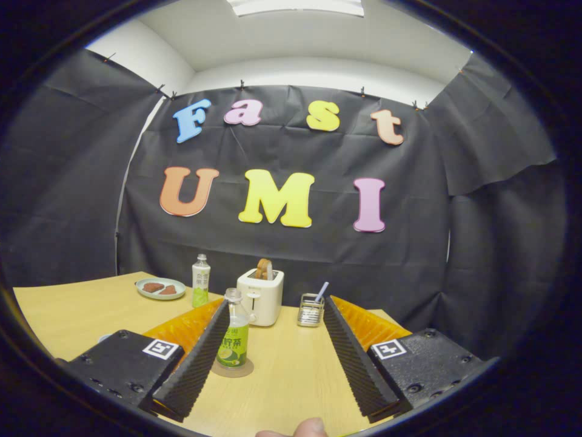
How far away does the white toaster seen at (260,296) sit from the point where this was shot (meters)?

0.464 meters, roughly.

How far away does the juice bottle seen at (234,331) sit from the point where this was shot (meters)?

0.256 meters, roughly.

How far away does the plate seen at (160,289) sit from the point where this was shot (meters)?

0.531 meters, roughly.

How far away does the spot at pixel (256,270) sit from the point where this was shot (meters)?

0.653 meters, roughly.

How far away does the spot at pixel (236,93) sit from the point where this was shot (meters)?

0.924 meters, roughly.

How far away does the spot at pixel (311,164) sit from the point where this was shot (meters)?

0.835 meters, roughly.

